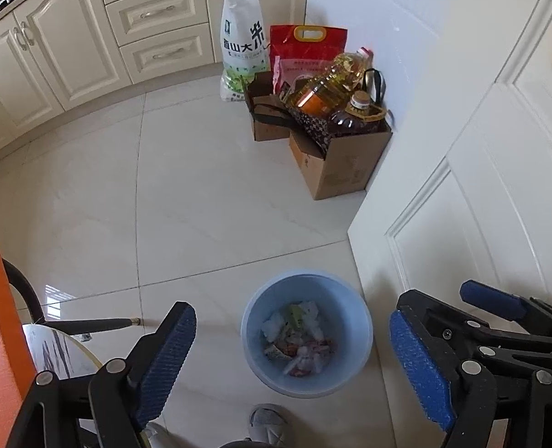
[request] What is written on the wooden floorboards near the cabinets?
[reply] The floor is made of pale, shiny tiles rather than wooden boards, and no writing can be seen on it.
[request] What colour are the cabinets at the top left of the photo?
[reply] The cabinets are a cream or off-white colour.
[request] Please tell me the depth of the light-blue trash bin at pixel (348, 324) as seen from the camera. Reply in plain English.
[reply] The camera is 581 millimeters from the light-blue trash bin at pixel (348, 324).
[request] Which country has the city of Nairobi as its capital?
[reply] Nairobi is the capital of Kenya.
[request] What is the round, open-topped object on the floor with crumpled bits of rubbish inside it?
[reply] It is a trash bin.
